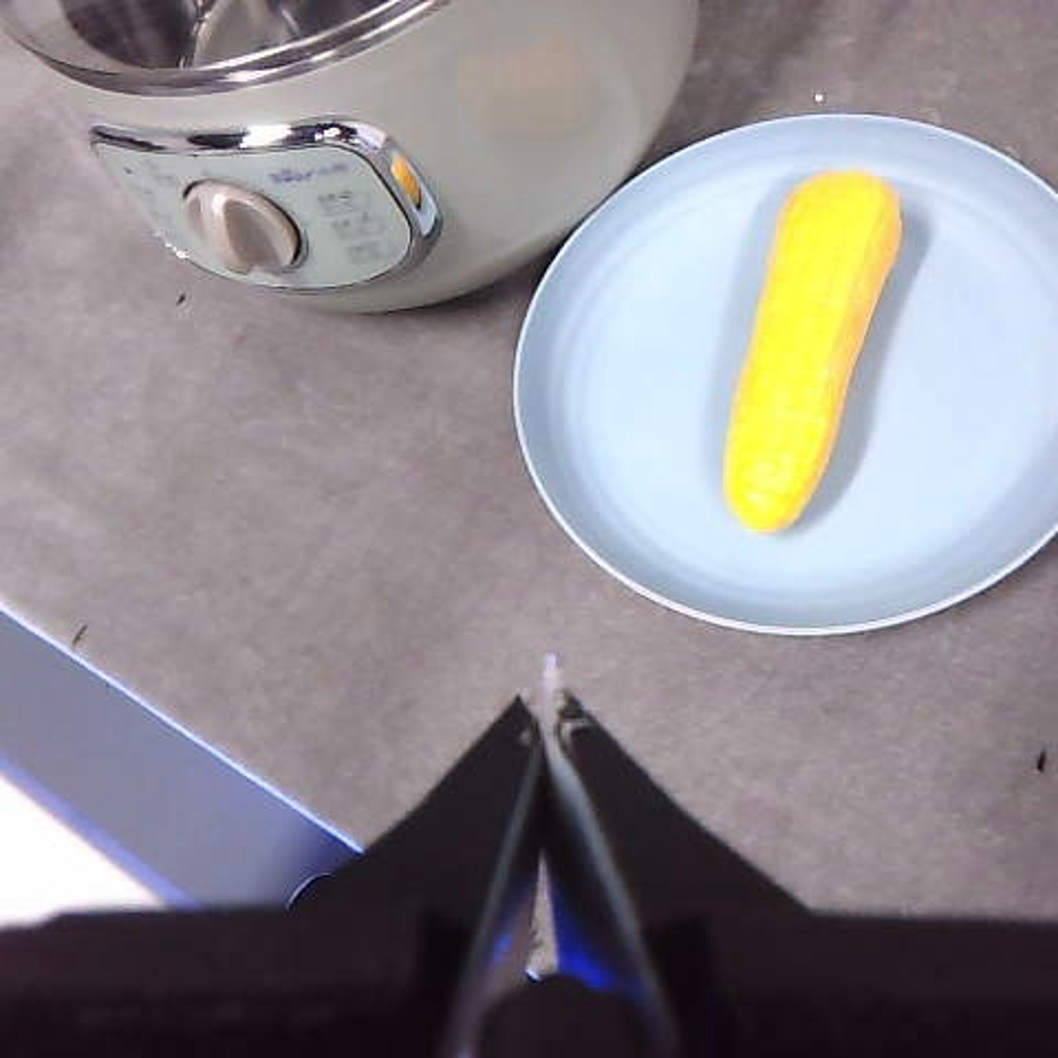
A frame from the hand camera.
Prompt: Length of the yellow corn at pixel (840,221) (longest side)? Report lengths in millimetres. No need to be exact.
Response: It's about 130 millimeters long.

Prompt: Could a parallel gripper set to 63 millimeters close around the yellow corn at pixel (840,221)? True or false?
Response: true

